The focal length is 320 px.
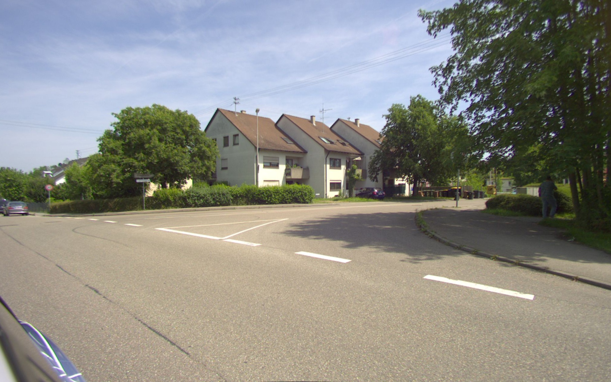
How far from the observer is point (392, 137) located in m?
36.4

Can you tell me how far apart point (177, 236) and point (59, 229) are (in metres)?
7.42

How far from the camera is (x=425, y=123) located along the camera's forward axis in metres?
32.4

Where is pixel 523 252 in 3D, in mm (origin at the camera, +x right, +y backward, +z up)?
(4989, -7132, -1358)

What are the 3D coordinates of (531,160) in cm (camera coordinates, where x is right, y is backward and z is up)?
(619, -852, 76)

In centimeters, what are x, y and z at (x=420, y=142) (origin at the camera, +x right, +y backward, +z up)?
(1331, -3533, 512)

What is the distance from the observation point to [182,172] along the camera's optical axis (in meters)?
27.4

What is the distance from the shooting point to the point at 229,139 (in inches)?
1525

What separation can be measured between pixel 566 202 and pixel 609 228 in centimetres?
615

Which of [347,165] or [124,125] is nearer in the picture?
[124,125]

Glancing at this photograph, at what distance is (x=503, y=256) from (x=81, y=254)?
971 centimetres

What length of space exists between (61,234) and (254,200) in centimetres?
1690

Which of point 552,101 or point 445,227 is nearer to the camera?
point 552,101

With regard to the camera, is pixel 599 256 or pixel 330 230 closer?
pixel 599 256

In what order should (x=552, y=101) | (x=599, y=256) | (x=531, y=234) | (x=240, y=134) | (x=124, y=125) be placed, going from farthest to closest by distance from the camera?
(x=240, y=134)
(x=124, y=125)
(x=531, y=234)
(x=552, y=101)
(x=599, y=256)

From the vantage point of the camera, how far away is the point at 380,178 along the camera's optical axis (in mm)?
42532

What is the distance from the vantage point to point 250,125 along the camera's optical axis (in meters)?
40.3

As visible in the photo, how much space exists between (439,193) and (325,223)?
118 ft

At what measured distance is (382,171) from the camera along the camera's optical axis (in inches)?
1488

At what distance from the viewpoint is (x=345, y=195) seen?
4194 cm

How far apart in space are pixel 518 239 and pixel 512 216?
6234 millimetres

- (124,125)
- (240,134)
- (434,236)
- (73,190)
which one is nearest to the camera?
(434,236)

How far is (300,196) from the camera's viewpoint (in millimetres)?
29125
